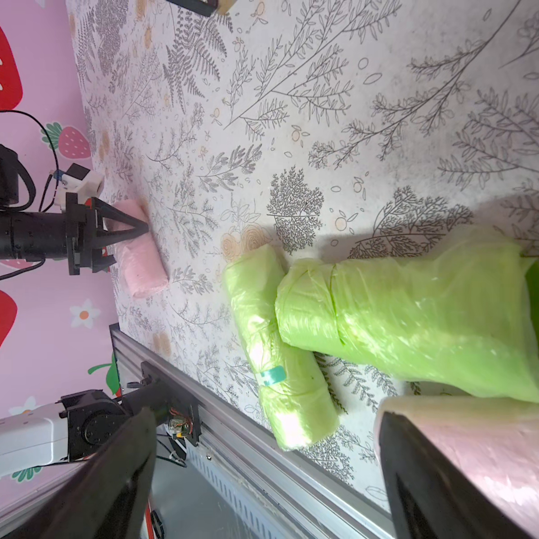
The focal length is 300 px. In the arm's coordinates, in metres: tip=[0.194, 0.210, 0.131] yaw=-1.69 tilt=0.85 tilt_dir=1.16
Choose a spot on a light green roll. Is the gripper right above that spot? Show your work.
Light green roll: pixel (430, 317)
Where the gripper would land: (384, 350)
Offset right in the picture ≈ 0.018 m
Offset up in the picture ≈ 0.022 m
Picture right, in the arm's axes = (cos(yaw), sin(yaw)) = (cos(-1.69), sin(-1.69)) = (-0.119, -0.993)
Picture up, in the arm's axes = (-sin(yaw), cos(yaw)) = (0.993, -0.119)
Move = offset right × picture right + offset up × picture up = 0.018 × (-0.119, -0.993) + 0.022 × (0.993, -0.119) = (0.020, -0.020) m
New position = tip + move = (0.194, 0.210) + (0.020, -0.020) = (0.214, 0.190) m
Length of the move = √(0.020² + (-0.020)²) = 0.028 m
Lined up (within 0.02 m)? 0.028 ≥ 0.02, so no
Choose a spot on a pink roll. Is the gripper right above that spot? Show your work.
Pink roll: pixel (142, 277)
Where the gripper would land: (384, 350)
Offset right in the picture ≈ -0.364 m
Offset up in the picture ≈ -0.050 m (as if seen from straight overhead; perspective puts the point's pixel above the landing spot)
Picture right, in the arm's axes = (cos(yaw), sin(yaw)) = (cos(-1.69), sin(-1.69)) = (-0.119, -0.993)
Picture up, in the arm's axes = (-sin(yaw), cos(yaw)) = (0.993, -0.119)
Move = offset right × picture right + offset up × picture up = -0.364 × (-0.119, -0.993) + (-0.050) × (0.993, -0.119) = (-0.006, 0.367) m
New position = tip + move = (0.194, 0.210) + (-0.006, 0.367) = (0.188, 0.577) m
Length of the move = √((-0.006)² + 0.367²) = 0.367 m
Lined up (within 0.02 m)? 0.367 ≥ 0.02, so no
